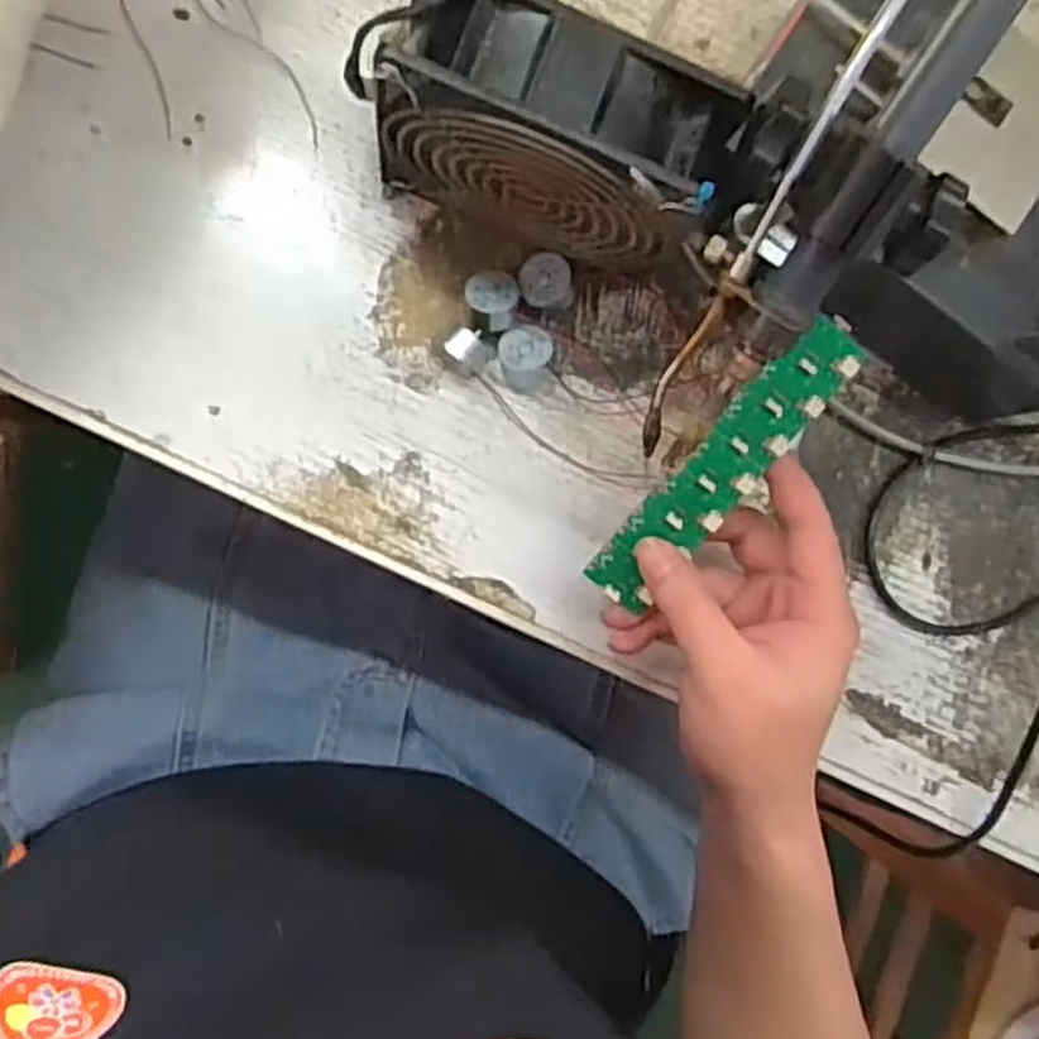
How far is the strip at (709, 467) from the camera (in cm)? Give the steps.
Edge pixels: (849, 329), (609, 599)
Real size: about 14.3 cm
Size in pixels = sqrt((849 - 609)^2 + (599 - 329)^2) = 361 px
Focal length: about 930 px
Depth = focal length * real size / size in pixels = 930 * 14.3 / 361 = 36.8 cm
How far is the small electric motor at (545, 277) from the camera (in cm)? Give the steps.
Edge pixels: (545, 252), (545, 311)
Real size: about 2.6 cm
Size in pixels = 311 - 252 = 59 px
Depth = focal length * real size / size in pixels = 930 * 2.6 / 59 = 41.0 cm
